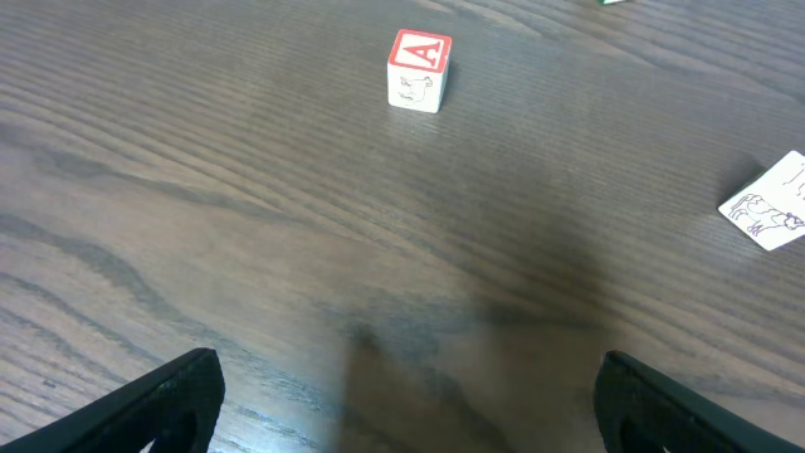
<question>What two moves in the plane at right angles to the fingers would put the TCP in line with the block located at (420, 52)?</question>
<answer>Right by 0.8 cm, up by 6.0 cm</answer>
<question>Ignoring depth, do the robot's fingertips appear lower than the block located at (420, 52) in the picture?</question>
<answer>Yes</answer>
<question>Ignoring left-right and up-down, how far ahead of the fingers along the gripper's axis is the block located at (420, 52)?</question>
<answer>16.9 cm</answer>
